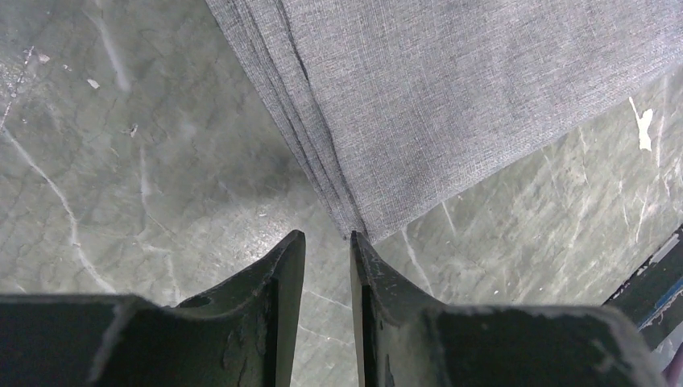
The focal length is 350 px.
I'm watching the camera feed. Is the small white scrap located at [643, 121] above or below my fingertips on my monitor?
above
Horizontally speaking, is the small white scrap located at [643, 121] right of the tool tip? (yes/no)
yes
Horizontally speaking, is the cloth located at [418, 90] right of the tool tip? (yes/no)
yes
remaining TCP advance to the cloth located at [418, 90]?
6.4 centimeters
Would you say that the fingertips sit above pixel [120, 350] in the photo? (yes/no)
yes
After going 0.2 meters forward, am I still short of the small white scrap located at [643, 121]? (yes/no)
no
